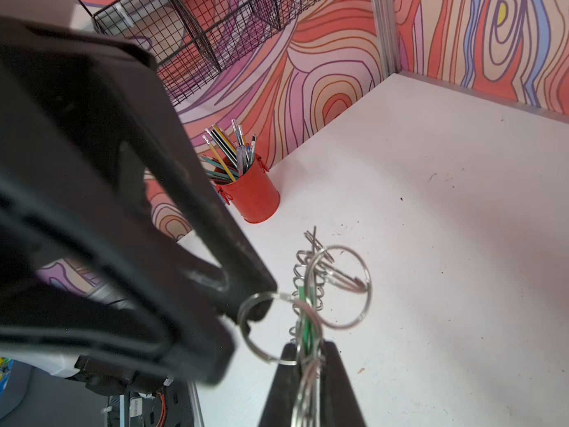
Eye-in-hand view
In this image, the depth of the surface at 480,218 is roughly 0.392m.
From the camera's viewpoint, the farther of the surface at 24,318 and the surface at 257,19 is the surface at 257,19.
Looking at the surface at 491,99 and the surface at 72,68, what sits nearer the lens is the surface at 72,68.
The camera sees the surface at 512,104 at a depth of 0.494m.
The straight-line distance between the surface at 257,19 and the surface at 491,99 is 0.493m.
